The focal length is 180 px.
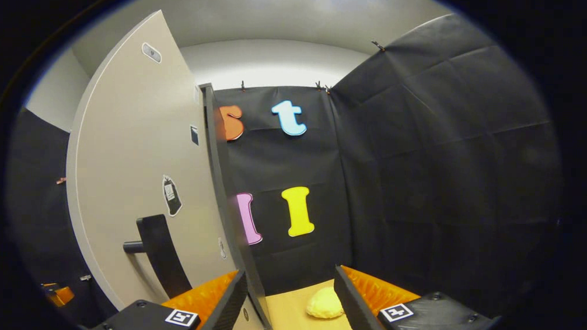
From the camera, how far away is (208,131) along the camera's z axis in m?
0.356

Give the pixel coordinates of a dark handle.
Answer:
[160, 255]

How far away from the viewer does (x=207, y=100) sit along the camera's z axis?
1.183 ft

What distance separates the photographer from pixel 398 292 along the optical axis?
0.066 m

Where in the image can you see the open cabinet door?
[142,176]

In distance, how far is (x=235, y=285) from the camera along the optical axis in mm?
92

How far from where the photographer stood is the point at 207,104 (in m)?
0.360
